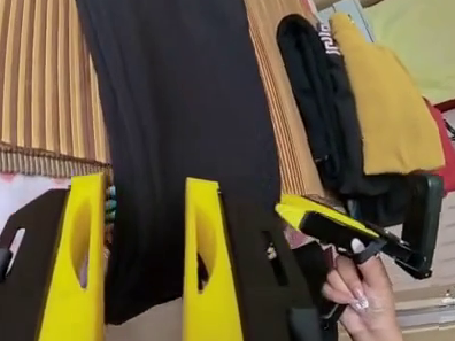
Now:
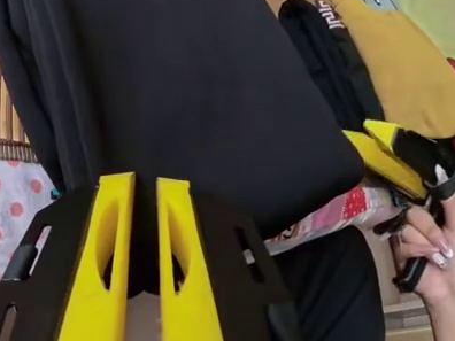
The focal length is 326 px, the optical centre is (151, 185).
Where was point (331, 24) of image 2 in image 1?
[328, 49]
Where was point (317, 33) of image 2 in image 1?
[312, 55]
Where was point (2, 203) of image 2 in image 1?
hidden
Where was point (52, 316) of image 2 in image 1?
on the gripper
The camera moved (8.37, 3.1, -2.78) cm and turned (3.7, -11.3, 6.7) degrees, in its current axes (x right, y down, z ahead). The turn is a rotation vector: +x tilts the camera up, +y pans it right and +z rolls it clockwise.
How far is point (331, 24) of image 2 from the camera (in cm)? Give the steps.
In image 1: (328, 49)
Lens distortion: too large to triangulate
Depth: about 56.2 cm
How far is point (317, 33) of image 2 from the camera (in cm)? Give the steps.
In image 1: (312, 55)
Lens distortion: too large to triangulate
Depth: about 58.6 cm
